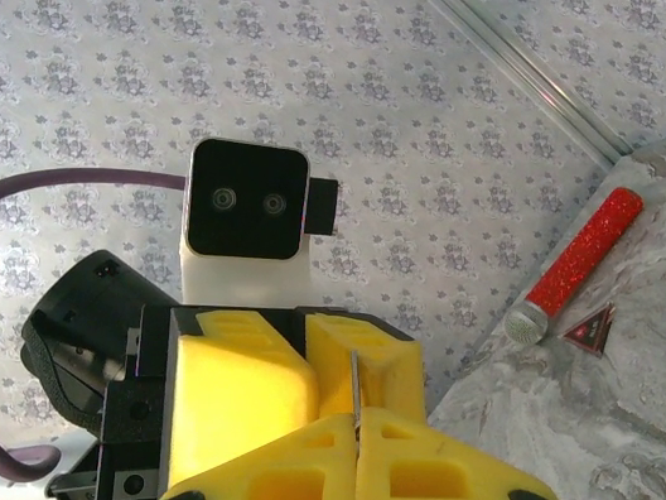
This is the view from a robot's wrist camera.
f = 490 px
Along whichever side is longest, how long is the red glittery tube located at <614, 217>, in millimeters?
184 mm
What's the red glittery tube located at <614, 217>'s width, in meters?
0.04 m
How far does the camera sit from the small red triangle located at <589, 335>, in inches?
20 in
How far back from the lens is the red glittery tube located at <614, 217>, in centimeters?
59 cm
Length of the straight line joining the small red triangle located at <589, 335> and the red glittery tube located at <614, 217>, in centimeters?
17 cm
